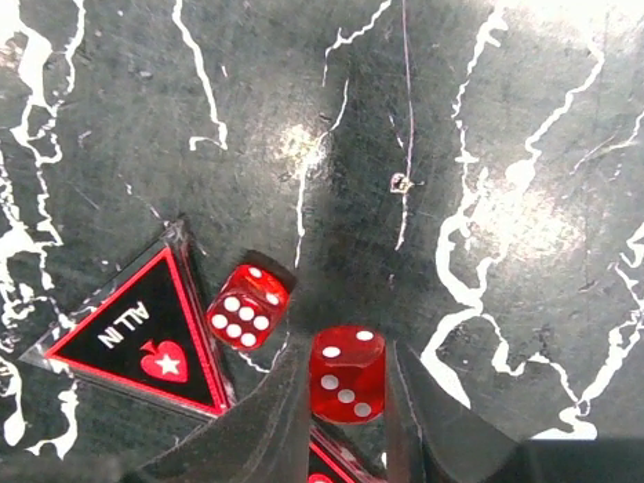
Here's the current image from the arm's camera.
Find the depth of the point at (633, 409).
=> 18.0 centimetres.
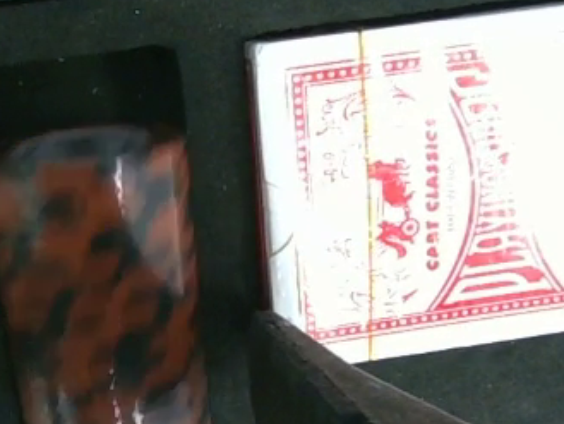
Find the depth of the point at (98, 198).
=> 11.4 centimetres.
